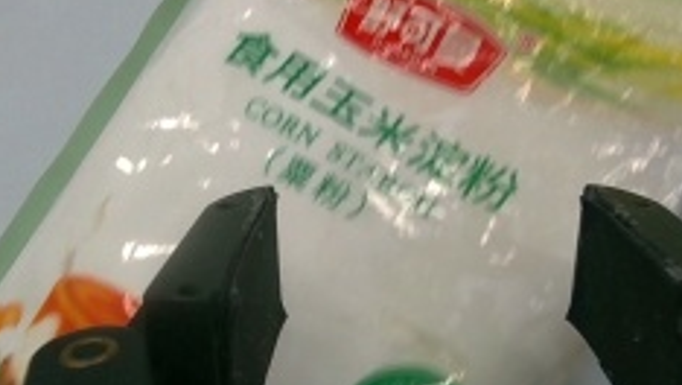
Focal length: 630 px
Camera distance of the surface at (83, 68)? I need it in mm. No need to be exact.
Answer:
193
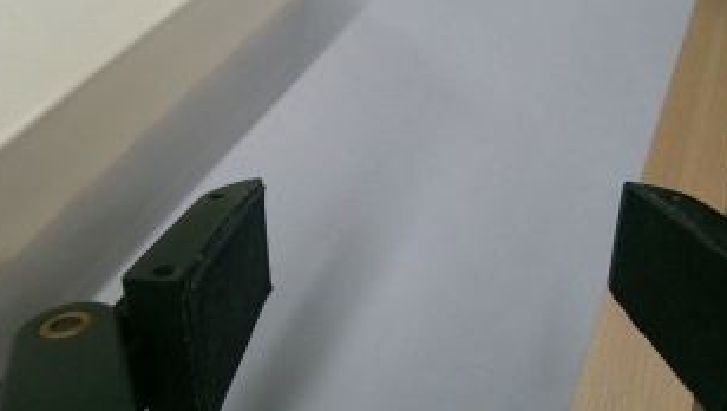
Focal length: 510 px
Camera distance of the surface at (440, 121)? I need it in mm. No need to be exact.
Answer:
193
